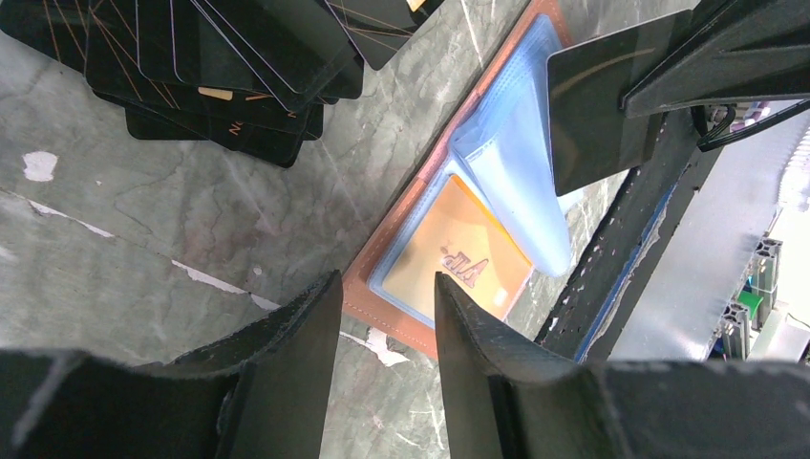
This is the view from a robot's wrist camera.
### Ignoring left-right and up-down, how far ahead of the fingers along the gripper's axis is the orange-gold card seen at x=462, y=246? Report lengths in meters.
0.029 m forward.

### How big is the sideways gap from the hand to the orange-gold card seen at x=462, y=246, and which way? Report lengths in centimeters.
My estimate is 3.1 cm right.

